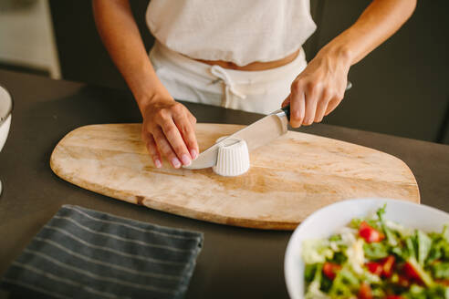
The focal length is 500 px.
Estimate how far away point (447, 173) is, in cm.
91.6
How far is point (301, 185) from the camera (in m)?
0.87
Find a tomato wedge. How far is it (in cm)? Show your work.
Position in the image: (370, 233)
Endpoints: (360, 227), (381, 240)
Apparent size = sqrt((381 - 360)^2 + (240 - 227)^2) = 25 px
Physical size: about 3.4 cm
Distance = focal length * physical size / apparent size = 500 * 3.4 / 25 = 68.0 cm
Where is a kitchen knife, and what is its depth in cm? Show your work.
Position in the image: (251, 135)
Endpoints: (185, 168), (351, 84)
Apparent size = sqrt((351 - 185)^2 + (168 - 84)^2) = 186 px
Physical size: about 34.3 cm
Distance = focal length * physical size / apparent size = 500 * 34.3 / 186 = 92.2 cm
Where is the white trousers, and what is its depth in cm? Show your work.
Position in the image: (224, 81)
Endpoints: (155, 70), (288, 90)
Apparent size = sqrt((288 - 155)^2 + (90 - 70)^2) = 134 px
Physical size: about 31.0 cm
Distance = focal length * physical size / apparent size = 500 * 31.0 / 134 = 115.7 cm
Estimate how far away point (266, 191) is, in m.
0.86
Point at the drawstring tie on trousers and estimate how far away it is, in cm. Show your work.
Position in the image: (226, 81)
Endpoints: (213, 66), (242, 98)
Apparent size = sqrt((242 - 213)^2 + (98 - 66)^2) = 43 px
Physical size: about 9.7 cm
Distance = focal length * physical size / apparent size = 500 * 9.7 / 43 = 112.8 cm
